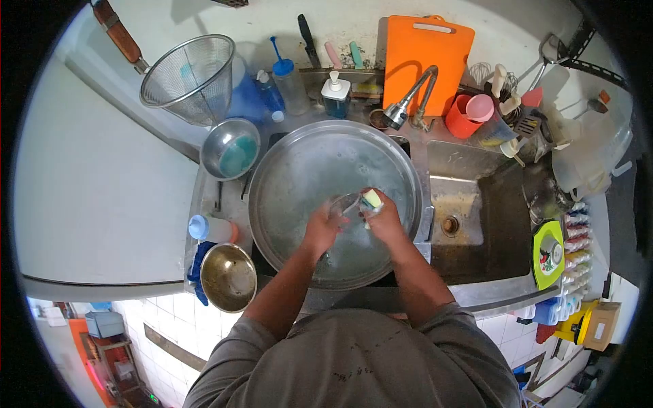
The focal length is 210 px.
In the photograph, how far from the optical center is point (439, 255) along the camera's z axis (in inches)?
31.02

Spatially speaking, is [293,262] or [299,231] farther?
[299,231]

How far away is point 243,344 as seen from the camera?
0.26 metres

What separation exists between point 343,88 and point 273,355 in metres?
0.64

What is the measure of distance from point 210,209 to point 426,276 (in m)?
0.65

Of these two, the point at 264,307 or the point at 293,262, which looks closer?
the point at 264,307

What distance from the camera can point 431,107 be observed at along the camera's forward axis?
25.07 inches

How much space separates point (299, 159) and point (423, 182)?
1.240 feet

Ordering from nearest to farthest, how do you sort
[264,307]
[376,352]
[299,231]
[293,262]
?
[376,352] < [264,307] < [293,262] < [299,231]

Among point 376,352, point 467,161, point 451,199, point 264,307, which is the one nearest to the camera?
point 376,352

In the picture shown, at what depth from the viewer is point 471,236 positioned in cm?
79.0

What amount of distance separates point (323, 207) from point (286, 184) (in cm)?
19.1

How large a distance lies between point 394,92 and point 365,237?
0.43m

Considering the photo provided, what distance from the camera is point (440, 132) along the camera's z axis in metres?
0.62

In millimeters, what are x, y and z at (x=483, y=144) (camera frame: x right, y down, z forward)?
(536, -215, 574)

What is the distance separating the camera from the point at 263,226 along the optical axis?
0.57m

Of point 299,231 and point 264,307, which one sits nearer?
point 264,307

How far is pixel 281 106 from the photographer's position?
2.129 feet

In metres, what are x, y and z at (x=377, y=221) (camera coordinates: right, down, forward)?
(0.097, 0.036, 0.448)

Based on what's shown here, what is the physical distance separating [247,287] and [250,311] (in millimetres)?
232

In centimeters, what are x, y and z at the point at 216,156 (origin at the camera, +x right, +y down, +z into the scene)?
(-38.4, -16.3, 60.0)

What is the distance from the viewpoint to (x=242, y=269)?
1.823 ft

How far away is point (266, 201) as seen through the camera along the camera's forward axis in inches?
23.41
